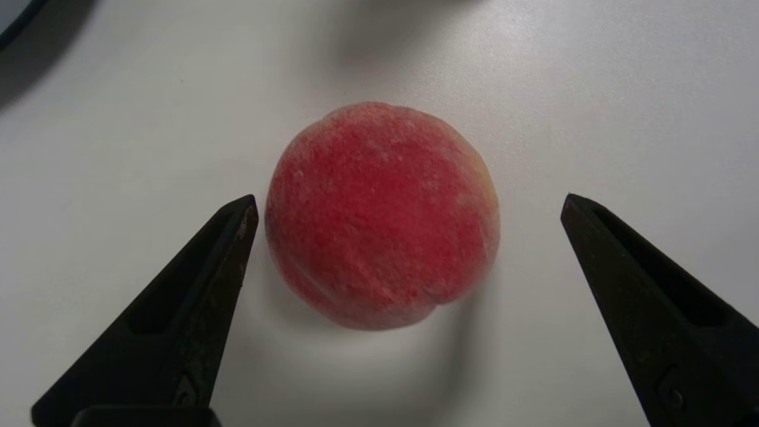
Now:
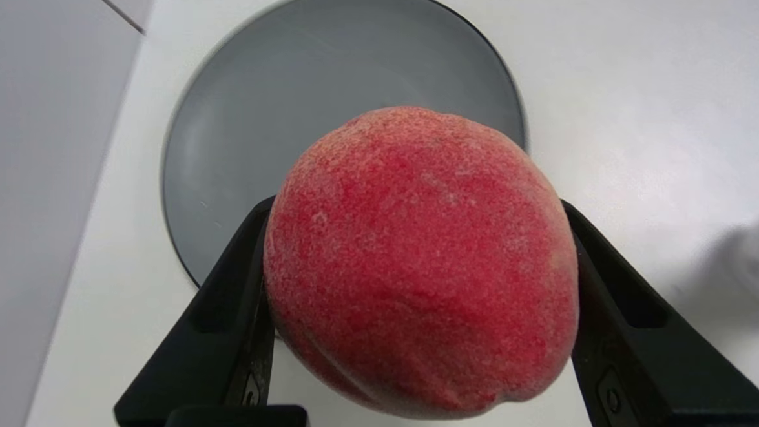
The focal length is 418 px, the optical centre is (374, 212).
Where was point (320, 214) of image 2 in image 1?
moved
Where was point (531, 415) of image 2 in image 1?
[229, 164]
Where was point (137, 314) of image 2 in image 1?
out of view
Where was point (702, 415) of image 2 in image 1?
on the gripper
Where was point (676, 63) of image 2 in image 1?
out of view
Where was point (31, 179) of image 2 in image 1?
out of view
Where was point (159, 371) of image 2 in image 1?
on the gripper
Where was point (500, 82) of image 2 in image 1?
out of view
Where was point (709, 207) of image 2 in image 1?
out of view
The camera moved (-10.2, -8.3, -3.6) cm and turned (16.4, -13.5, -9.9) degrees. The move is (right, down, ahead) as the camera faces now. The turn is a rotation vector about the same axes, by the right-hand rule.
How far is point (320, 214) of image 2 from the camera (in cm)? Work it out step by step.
Same point in image 1: it moved, so can't triangulate
Estimated depth ~ 7.7 cm
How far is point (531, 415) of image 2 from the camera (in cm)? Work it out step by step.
Same point in image 1: (229, 164)
Lens distortion: small
Without the rotation = (229, 164) rotated by (-16.4, 13.5, 9.9) degrees = (332, 269)
Parallax in x = 332 - 531 = -199 px
Pixels from centre = 332 - 374 = -42 px
Depth = (focal length * move right - pixels from centre * move ahead) / parallax = (418 * (-10.2) - (-42) * (-3.6)) / (-199) = (-4263.6 - 151.2) / (-199) = -4414.8 / (-199) = 22.2 cm
